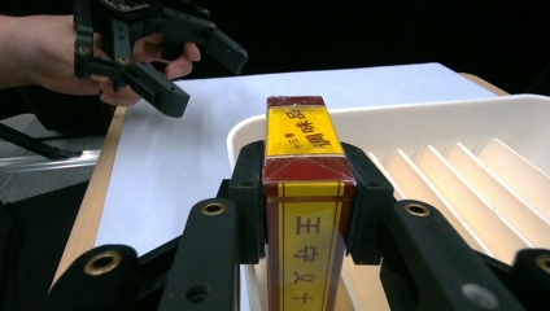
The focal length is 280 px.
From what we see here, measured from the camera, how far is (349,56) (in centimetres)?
116.4

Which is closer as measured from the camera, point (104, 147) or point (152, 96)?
point (152, 96)

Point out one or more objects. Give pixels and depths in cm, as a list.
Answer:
- red-and-yellow box (302, 195): 7.6 cm

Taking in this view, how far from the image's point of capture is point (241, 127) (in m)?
0.155

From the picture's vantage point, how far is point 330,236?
0.084 meters

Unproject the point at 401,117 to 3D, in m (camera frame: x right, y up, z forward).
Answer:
(0.082, 0.025, 0.181)

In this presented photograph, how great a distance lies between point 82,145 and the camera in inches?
50.47

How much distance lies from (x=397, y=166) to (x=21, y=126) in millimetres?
1765

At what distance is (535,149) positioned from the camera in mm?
204

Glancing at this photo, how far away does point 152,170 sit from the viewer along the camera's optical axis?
0.838ft

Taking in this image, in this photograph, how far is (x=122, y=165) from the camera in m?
0.259

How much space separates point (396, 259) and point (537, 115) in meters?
0.209

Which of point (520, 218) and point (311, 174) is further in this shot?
point (520, 218)

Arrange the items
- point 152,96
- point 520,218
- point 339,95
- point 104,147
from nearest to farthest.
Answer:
point 520,218
point 152,96
point 104,147
point 339,95

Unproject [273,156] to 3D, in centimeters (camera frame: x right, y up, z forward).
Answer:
(0.0, 0.0, 8.4)

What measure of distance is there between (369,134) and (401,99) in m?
0.230

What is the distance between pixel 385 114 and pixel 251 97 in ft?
0.714

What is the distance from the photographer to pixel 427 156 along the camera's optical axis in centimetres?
19.5
